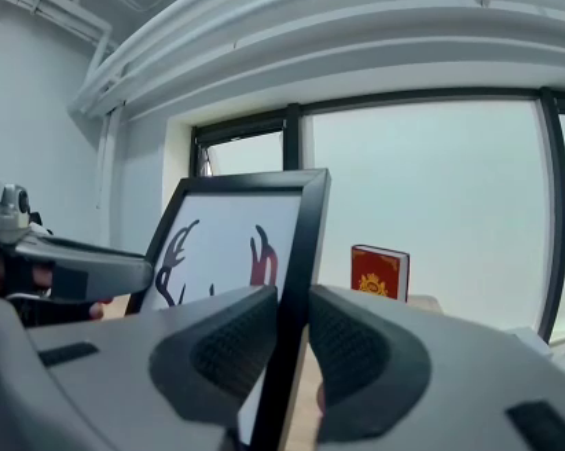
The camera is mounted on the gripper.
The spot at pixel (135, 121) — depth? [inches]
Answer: Around 61.8 inches.
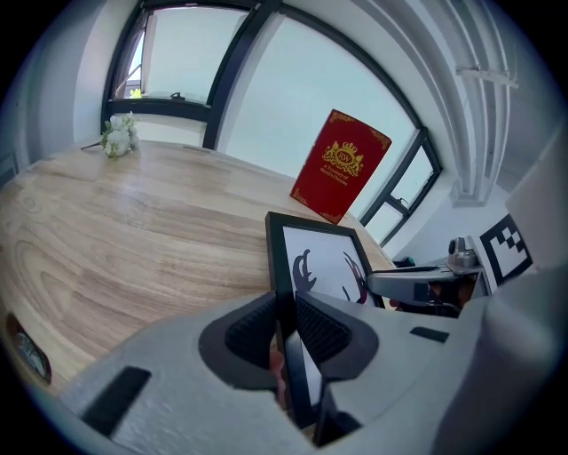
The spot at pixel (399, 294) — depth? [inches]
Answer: Around 4.1 inches.
